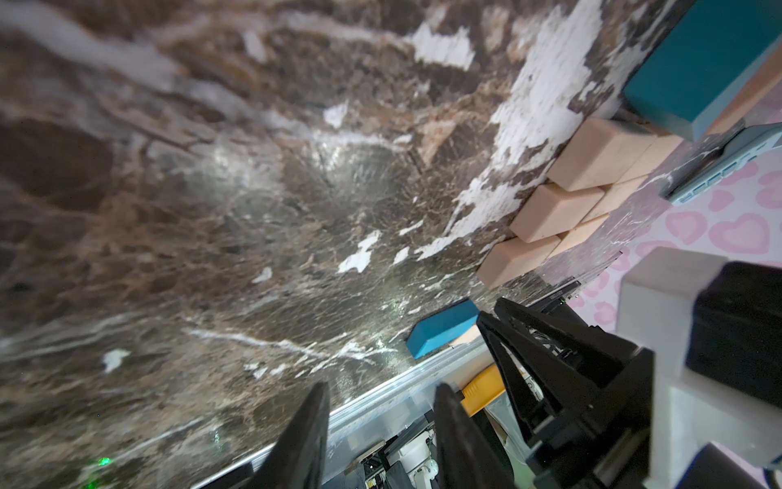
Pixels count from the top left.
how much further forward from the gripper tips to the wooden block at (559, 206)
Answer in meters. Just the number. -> 0.073
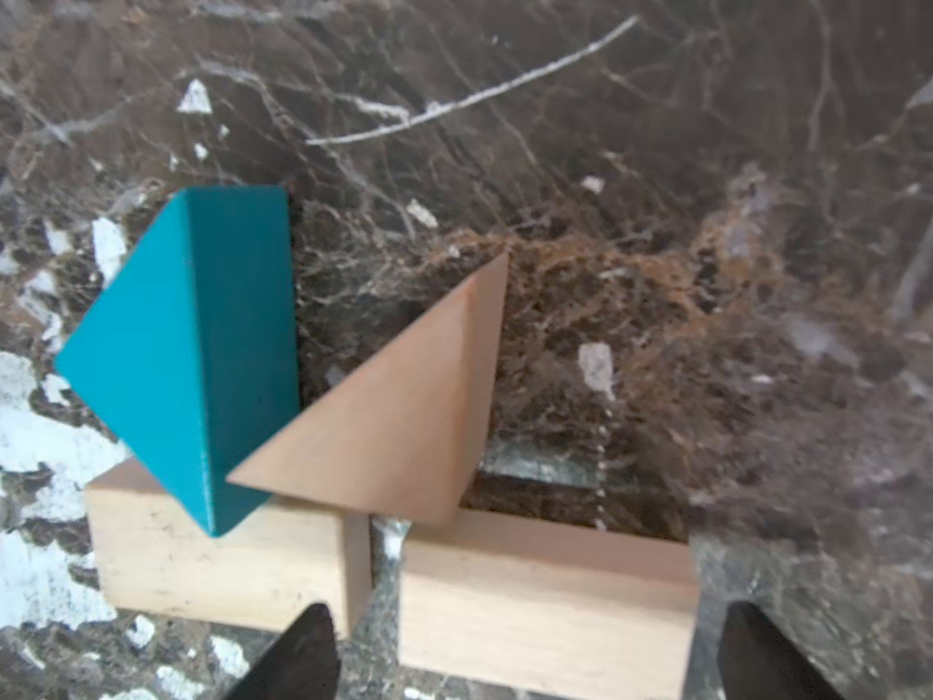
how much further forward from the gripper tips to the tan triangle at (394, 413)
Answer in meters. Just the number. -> 0.011
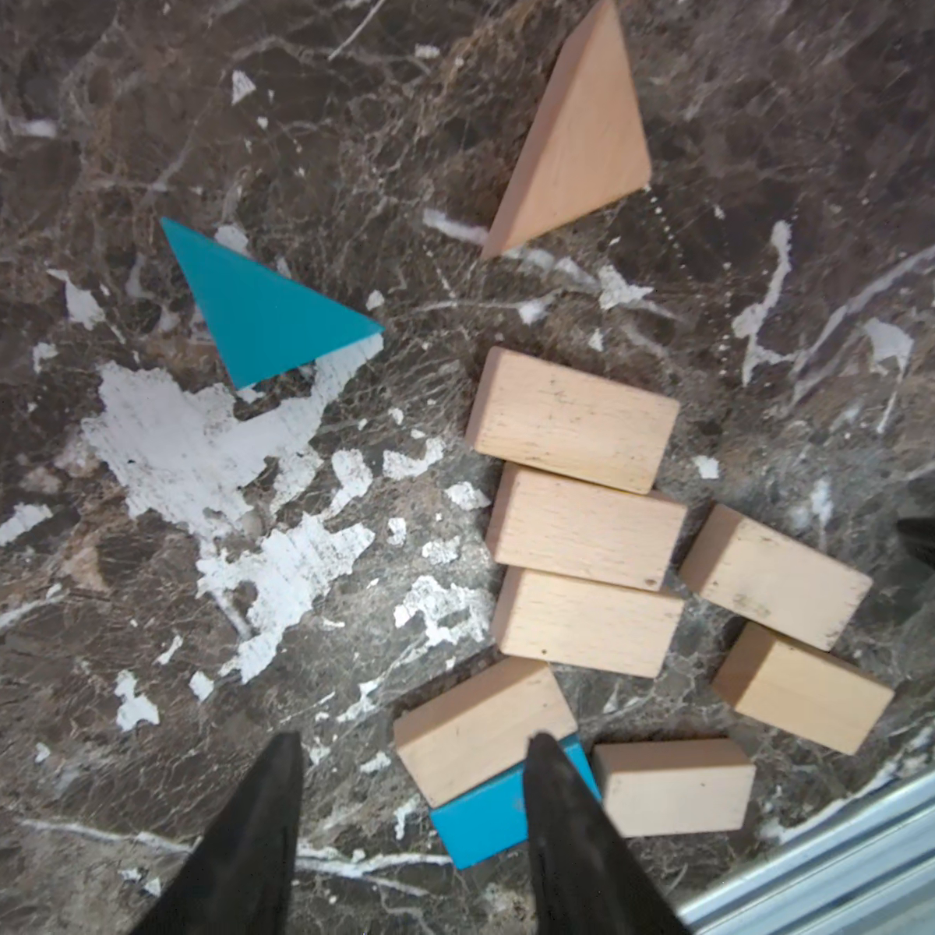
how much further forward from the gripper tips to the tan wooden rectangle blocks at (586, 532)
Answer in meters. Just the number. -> 0.079
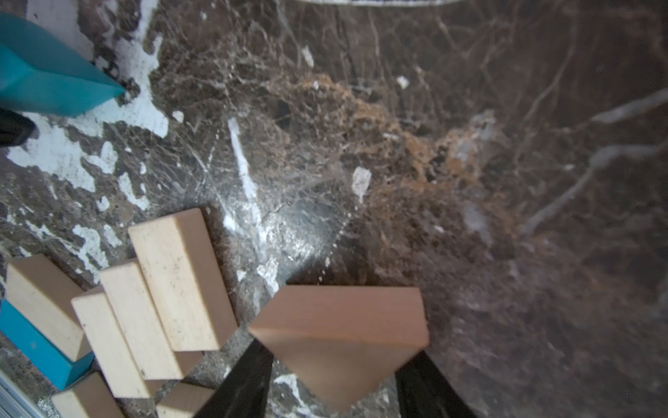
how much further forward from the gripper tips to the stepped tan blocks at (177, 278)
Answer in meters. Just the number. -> 0.016
